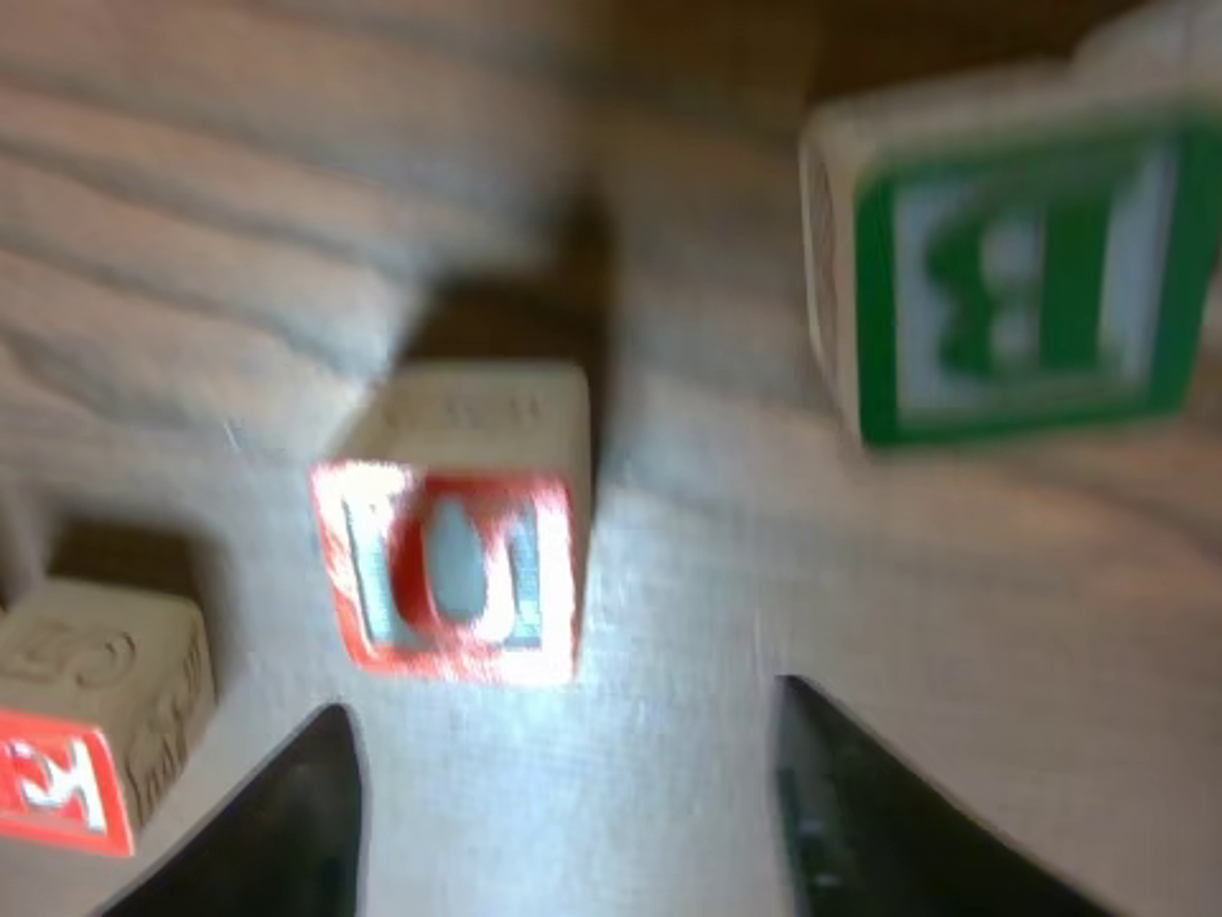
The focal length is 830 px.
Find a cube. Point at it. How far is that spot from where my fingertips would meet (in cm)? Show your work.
Where the fingertips would meet: pixel (539, 758), depth ≈ 9.5 cm
Cube: pixel (67, 717), depth ≈ 12.1 cm
Forward = object depth - fingertip depth = 12.1 - 9.5 = 2.6 cm
Right of the fingertips ≈ -7.0 cm
Down from the fingertips ≈ 0.4 cm
Straight-line distance = √(forward² + right² + down²) = √(2.6² + (-7.0)² + 0.4²) = 7.5 cm
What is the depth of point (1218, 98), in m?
0.067
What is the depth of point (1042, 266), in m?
0.073
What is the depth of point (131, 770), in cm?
12.8
